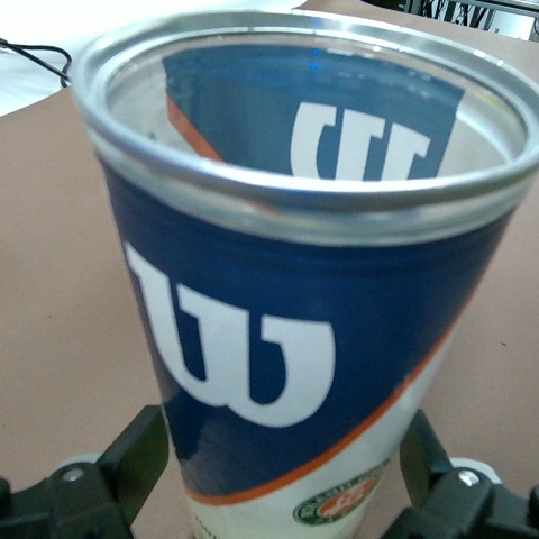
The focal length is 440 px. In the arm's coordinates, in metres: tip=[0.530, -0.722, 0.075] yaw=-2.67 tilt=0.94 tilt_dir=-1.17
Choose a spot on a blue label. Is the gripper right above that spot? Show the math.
Blue label: pixel (298, 111)
Going straight down, the gripper lands at: (278, 513)
Offset right in the picture ≈ -0.004 m
Offset up in the picture ≈ 0.057 m
Picture right, in the arm's axes = (cos(yaw), sin(yaw)) = (cos(-2.67), sin(-2.67)) = (-0.891, -0.454)
Picture up, in the arm's axes = (-sin(yaw), cos(yaw)) = (0.454, -0.891)
Move = offset right × picture right + offset up × picture up = -0.004 × (-0.891, -0.454) + 0.057 × (0.454, -0.891) = (0.029, -0.049) m
Goal = tip + move = (0.530, -0.722) + (0.029, -0.049) = (0.559, -0.771) m
Distance to move = √(0.029² + (-0.049)²) = 0.057 m
Lined up (within 0.02 m)? 0.057 ≥ 0.02, so no
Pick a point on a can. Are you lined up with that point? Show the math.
Can: pixel (270, 221)
Going straight down, the gripper lands at: (278, 513)
Offset right in the picture ≈ -0.007 m
Offset up in the picture ≈ -0.022 m (measured parallel to the ground, though from here the point appears above the landing spot)
Picture right, in the arm's axes = (cos(yaw), sin(yaw)) = (cos(-2.67), sin(-2.67)) = (-0.891, -0.454)
Picture up, in the arm's axes = (-sin(yaw), cos(yaw)) = (0.454, -0.891)
Move = offset right × picture right + offset up × picture up = -0.007 × (-0.891, -0.454) + (-0.022) × (0.454, -0.891) = (-0.004, 0.023) m
Goal = tip + move = (0.530, -0.722) + (-0.004, 0.023) = (0.526, -0.699) m
Distance to move = √((-0.004)² + 0.023²) = 0.023 m
Lined up (within 0.02 m)? 0.023 ≥ 0.02, so no
